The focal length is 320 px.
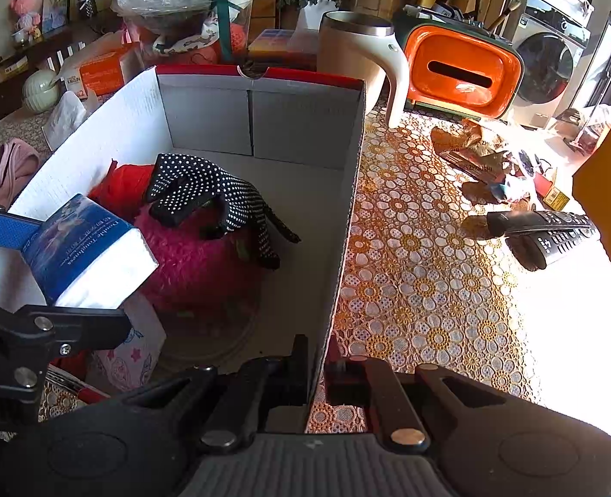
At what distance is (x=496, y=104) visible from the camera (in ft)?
1.227

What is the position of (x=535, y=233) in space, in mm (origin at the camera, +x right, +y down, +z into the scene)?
(236, -19, 271)

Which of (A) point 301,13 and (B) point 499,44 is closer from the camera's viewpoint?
(B) point 499,44

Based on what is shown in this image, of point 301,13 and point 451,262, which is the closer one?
point 451,262

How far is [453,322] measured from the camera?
9.02 inches

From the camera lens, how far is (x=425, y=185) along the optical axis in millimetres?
318

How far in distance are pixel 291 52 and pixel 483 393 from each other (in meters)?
0.502

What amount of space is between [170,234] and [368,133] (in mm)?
281

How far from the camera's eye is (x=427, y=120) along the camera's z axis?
1.321 feet

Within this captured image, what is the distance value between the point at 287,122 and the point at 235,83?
0.060m

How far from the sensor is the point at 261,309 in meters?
0.225

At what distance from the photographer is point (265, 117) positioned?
279mm

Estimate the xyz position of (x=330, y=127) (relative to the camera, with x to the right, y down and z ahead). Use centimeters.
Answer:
(2.2, -10.9, 27.6)

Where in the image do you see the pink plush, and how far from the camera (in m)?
(200,258), 0.164 m

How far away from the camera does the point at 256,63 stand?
45.1 cm

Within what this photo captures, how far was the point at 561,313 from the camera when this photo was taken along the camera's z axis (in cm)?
23.6

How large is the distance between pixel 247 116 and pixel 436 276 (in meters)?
0.221

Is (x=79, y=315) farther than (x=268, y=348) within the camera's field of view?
No
